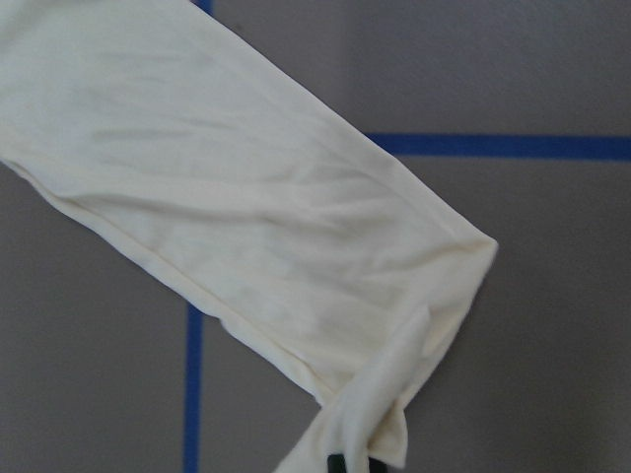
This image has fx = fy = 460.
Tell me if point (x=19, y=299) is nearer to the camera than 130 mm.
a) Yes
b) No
b
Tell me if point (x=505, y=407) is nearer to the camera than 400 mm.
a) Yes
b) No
a
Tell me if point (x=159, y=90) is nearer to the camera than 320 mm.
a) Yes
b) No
a
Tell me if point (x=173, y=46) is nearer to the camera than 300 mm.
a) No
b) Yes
b
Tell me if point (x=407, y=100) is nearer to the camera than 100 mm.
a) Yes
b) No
b
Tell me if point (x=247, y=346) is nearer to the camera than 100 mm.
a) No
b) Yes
a
